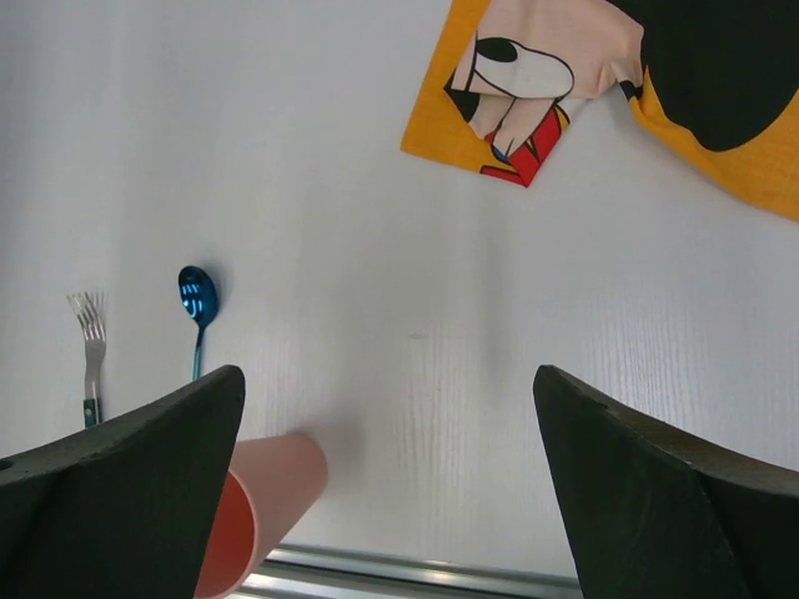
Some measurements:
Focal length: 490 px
The straight-line distance between the gripper tips and the dark blue spoon seen at (197, 292) is 321 millimetres.
The cup seen at (276, 479) lies roughly 198 millimetres from the fingertips.
The fork seen at (88, 305) lies to the gripper's left.
Counting only the direction the gripper points, the fork seen at (88, 305) is ahead of the jaw tips by 227 millimetres.
